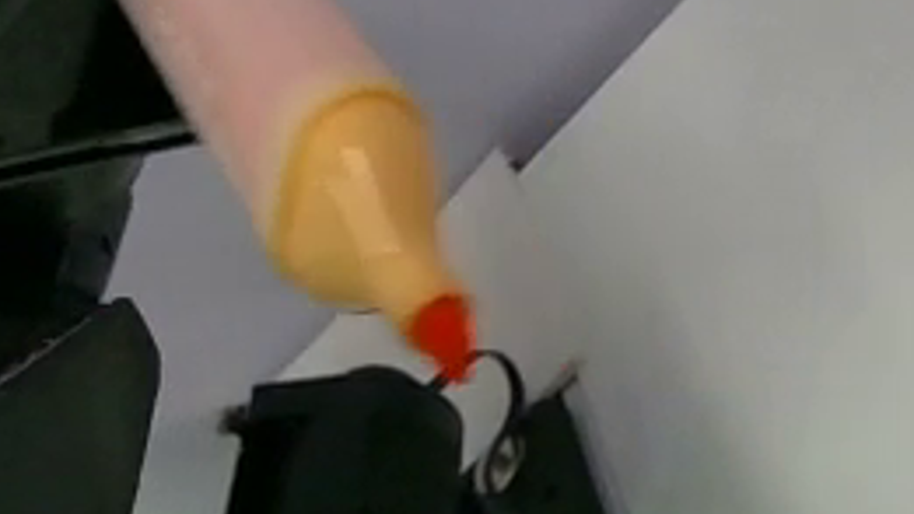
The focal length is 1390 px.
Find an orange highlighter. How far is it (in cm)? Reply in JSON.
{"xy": [320, 138], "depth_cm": 12.2}
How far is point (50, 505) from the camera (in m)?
0.12
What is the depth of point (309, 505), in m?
0.43
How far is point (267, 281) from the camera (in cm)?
76.8
